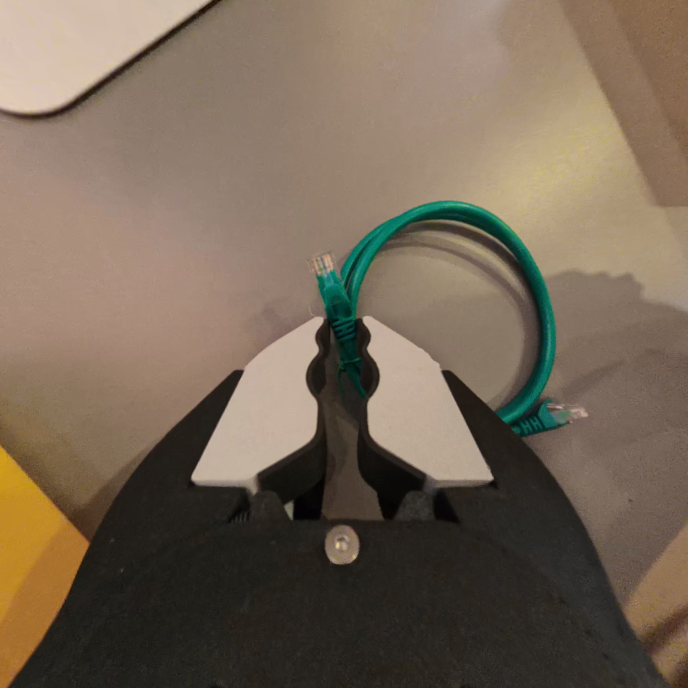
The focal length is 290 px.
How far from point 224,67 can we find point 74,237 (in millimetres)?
116

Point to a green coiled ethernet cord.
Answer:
[536, 283]

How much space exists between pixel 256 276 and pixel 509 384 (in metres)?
0.156

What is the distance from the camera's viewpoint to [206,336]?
0.483 ft

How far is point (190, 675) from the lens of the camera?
0.037m

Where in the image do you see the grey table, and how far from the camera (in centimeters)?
(149, 242), 14.4 centimeters

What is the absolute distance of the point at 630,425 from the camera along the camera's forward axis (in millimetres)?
179

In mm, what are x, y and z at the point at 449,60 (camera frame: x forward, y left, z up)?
(169, -62, 166)

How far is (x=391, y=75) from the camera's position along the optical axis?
0.537 feet

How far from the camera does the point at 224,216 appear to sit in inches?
5.89

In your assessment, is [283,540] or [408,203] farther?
[408,203]

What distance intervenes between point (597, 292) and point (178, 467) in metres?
0.232

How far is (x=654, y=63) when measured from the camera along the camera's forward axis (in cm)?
18.8

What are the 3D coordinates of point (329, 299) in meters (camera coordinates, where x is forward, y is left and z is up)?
(0.127, 0.006, 0.020)

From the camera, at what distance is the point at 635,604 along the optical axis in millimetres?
186

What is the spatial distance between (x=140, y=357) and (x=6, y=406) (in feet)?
0.200

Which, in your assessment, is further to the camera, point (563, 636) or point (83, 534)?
point (83, 534)

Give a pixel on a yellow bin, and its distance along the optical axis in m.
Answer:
(26,540), 0.112 m

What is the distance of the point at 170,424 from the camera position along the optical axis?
0.471 feet
